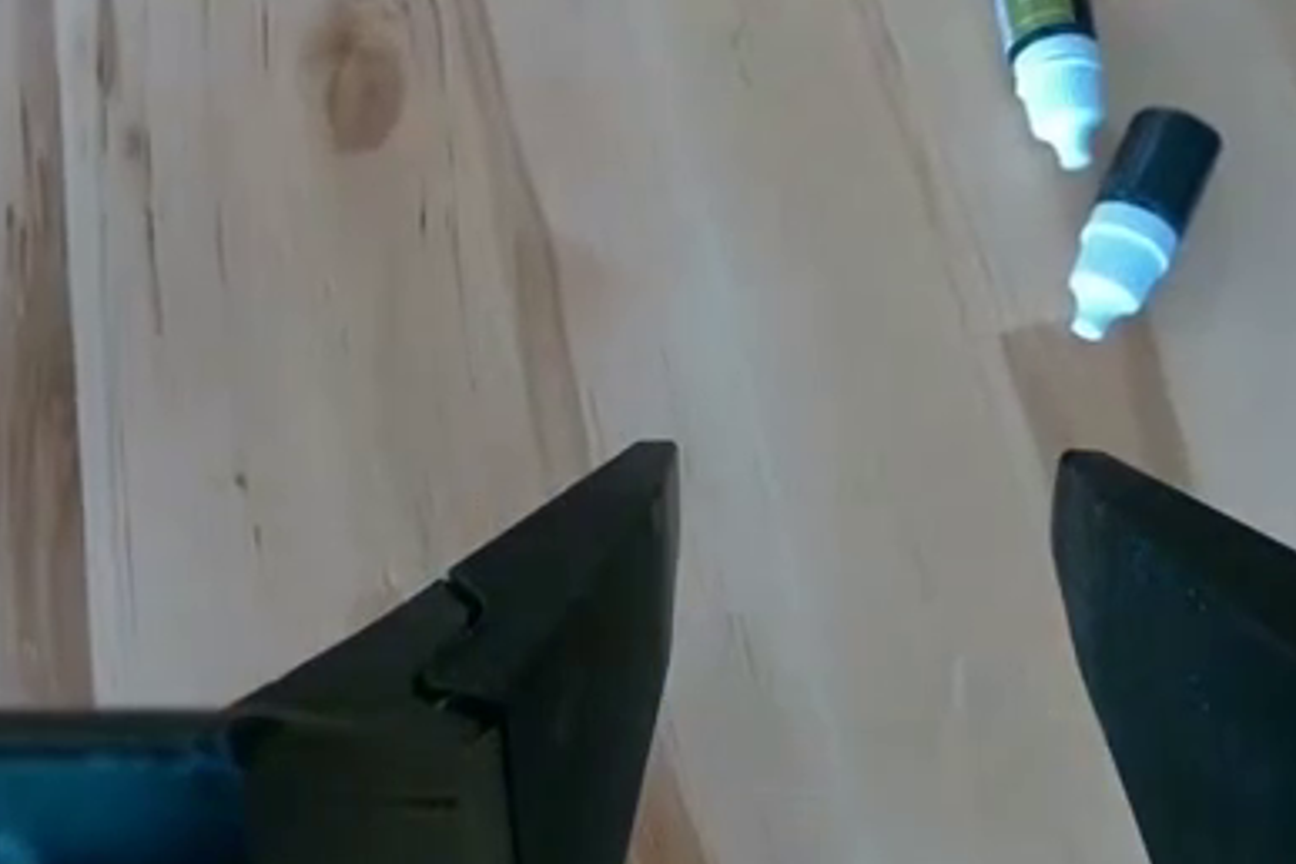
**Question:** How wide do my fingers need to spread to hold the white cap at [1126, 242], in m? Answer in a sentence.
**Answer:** To grasp the white cap at [1126, 242], the gripper must open about 0.015 meters.

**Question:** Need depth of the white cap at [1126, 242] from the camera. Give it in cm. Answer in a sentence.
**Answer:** The range from the camera to the white cap at [1126, 242] is 21.0 centimeters.

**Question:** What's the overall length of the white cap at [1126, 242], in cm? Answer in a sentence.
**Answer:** Taking its longest dimension, the white cap at [1126, 242] measures about 2.7 centimeters.

